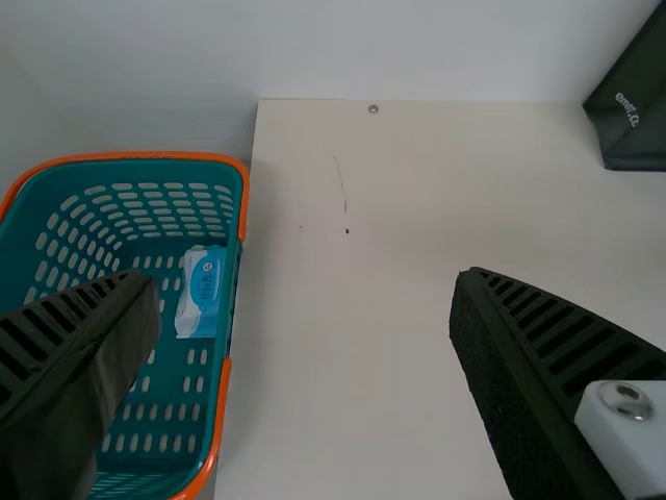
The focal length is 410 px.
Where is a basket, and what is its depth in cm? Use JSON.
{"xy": [84, 218], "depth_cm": 53.9}
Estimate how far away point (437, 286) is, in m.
0.468
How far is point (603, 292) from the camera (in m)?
0.467
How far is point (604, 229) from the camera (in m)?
0.505
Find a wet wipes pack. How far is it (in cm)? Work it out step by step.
Position in the image: (198, 309)
Edge pixels: (194, 338), (205, 247)
Size in the image = √((205 − 194)² + (338 − 247)²) = 92 px
True size ≈ 12.9 cm
Distance = focal length × true size / size in the image = 410 × 12.9 / 92 = 57.5 cm
